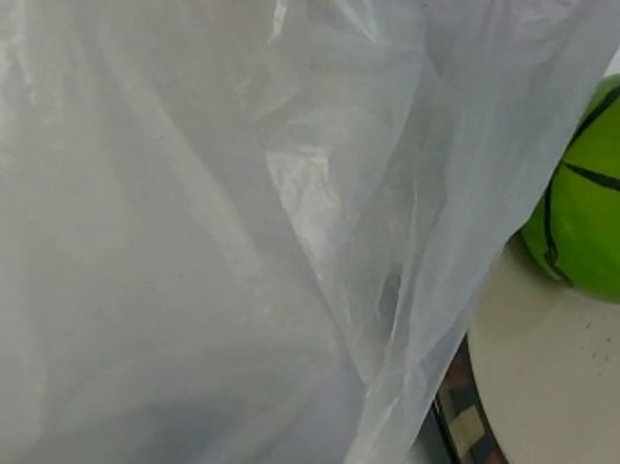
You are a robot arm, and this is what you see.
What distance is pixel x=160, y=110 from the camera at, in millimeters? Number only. 198
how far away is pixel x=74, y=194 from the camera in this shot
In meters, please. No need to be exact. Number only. 0.19
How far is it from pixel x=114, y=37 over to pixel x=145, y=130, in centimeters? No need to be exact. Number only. 3
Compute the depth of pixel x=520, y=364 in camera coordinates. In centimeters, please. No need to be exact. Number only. 26
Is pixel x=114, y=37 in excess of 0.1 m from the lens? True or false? true
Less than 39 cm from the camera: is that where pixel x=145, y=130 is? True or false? true
